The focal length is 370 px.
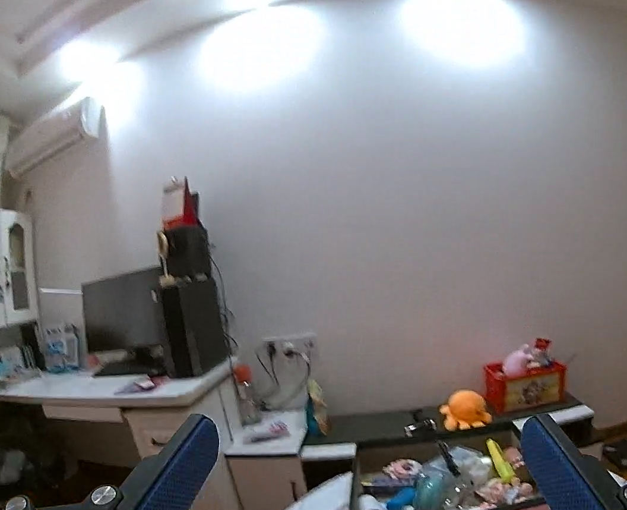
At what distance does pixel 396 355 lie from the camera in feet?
4.948

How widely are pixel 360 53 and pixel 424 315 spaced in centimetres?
129.0

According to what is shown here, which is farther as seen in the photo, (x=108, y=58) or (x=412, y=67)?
(x=108, y=58)

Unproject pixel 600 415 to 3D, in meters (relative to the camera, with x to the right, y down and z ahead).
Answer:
(1.466, 0.782, 1.317)

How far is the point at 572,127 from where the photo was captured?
4.690 ft

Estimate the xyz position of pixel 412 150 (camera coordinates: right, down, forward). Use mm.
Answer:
(423, -474, 1547)

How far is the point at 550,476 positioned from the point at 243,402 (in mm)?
1547

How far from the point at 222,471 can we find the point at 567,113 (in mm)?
2254

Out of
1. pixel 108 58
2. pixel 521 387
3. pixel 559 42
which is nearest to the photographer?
pixel 521 387

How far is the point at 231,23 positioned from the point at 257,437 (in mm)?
2077

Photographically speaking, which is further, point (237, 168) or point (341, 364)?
point (237, 168)

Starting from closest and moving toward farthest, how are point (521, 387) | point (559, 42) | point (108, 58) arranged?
1. point (521, 387)
2. point (559, 42)
3. point (108, 58)

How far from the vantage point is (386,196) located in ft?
5.093

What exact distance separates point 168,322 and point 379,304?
0.866 meters

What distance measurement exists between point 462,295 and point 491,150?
2.258ft

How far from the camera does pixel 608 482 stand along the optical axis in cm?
5.3

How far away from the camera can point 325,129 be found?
63.44 inches

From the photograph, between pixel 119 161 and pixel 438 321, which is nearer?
pixel 438 321

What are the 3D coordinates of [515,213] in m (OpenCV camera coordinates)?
(0.889, -0.215, 1.461)

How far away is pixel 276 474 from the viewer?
1181 mm

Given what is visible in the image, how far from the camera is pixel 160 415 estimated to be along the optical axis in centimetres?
109.5

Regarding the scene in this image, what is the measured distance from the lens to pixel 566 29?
144.2 cm

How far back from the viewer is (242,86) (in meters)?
1.691
